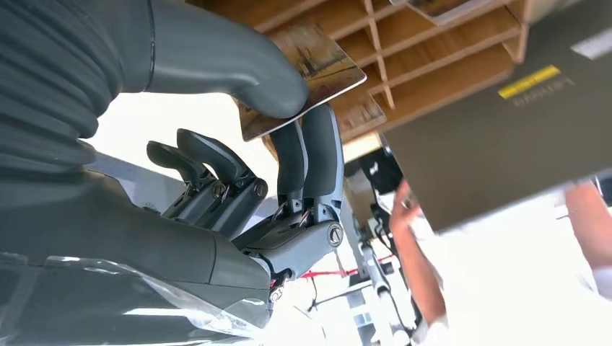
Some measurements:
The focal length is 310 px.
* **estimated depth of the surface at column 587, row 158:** 27.2 centimetres
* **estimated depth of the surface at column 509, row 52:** 24.0 centimetres
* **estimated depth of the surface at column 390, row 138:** 39.8 centimetres
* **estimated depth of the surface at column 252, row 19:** 19.2 centimetres
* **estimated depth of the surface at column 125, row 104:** 33.5 centimetres
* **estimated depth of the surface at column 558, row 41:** 37.3 centimetres
